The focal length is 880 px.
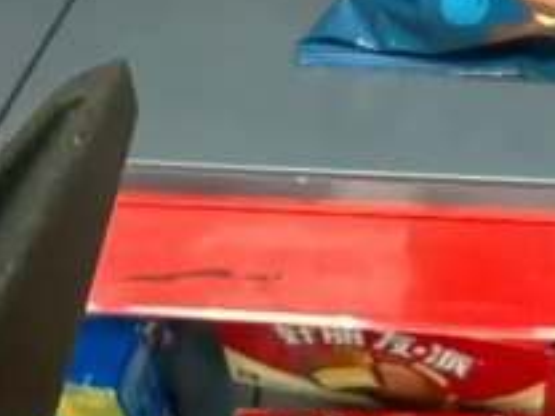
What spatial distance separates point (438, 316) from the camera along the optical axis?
0.263 m

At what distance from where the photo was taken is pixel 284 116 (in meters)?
0.280

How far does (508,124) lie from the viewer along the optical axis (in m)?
0.269

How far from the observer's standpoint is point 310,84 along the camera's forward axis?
289mm

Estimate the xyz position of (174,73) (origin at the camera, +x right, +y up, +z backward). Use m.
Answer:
(-0.033, 0.046, -0.301)

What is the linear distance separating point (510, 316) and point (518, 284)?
0.010 metres

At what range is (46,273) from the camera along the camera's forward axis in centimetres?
10.0

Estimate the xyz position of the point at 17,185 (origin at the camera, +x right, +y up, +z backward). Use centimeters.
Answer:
(-2.8, 0.3, -10.4)

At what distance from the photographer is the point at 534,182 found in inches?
9.95

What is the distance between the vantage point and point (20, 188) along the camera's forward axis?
0.338 ft

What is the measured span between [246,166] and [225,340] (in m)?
0.420

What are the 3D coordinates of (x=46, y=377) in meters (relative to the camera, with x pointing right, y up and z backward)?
(-0.024, -0.018, -0.101)

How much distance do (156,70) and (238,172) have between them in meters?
0.059

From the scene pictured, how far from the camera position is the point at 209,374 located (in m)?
0.698

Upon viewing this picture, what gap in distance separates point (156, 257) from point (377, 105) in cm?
8.2

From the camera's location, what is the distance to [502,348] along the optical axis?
582mm
